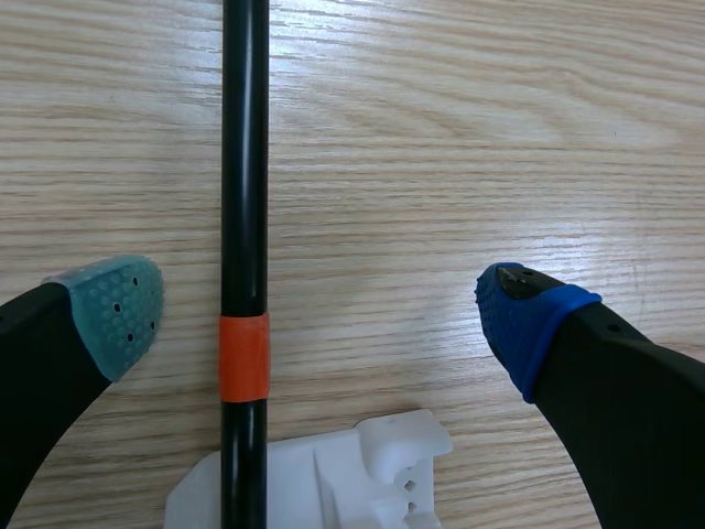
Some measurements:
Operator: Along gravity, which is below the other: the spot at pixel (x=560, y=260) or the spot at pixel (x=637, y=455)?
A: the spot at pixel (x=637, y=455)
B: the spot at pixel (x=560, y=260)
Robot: B
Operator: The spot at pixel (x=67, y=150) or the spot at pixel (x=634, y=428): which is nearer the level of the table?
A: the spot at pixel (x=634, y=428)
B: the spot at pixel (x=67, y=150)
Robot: B
